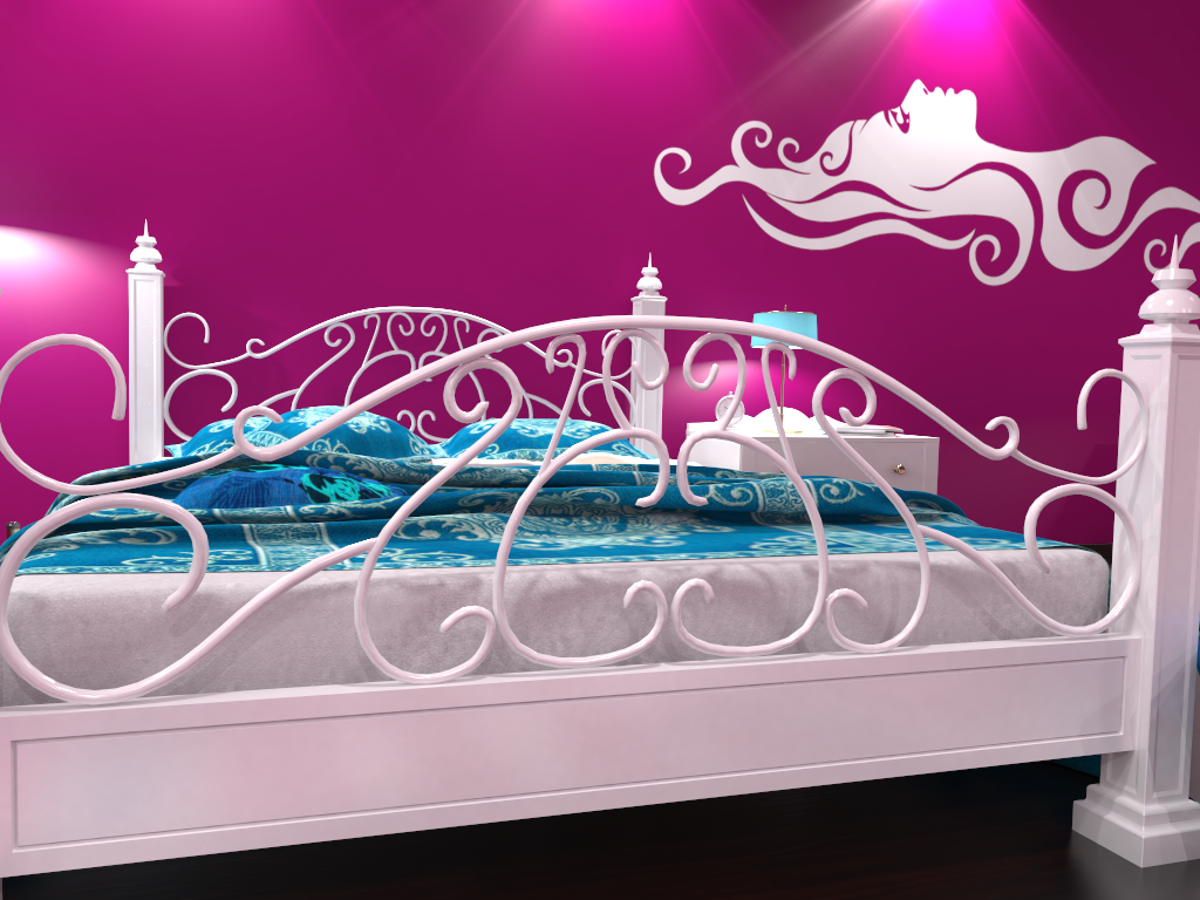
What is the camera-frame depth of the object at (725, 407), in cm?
357.2
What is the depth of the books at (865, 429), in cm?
362.5
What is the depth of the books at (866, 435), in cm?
362.5
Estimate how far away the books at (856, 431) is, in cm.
362.2
